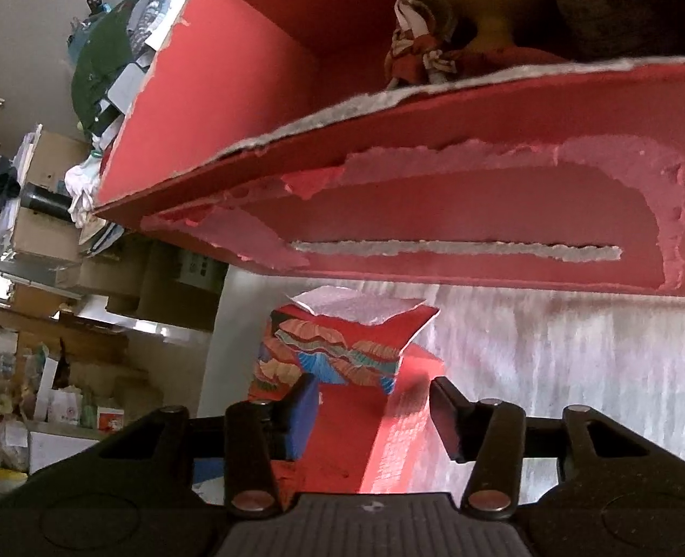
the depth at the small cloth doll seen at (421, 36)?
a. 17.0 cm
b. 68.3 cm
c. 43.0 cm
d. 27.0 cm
a
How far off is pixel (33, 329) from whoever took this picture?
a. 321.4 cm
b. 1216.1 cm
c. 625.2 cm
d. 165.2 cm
d
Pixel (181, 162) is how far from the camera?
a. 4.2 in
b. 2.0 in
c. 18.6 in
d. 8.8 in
d
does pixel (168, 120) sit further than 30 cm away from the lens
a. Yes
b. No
b
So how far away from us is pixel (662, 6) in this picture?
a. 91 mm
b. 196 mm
a
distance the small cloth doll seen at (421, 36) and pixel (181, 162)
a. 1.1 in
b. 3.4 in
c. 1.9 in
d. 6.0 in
d
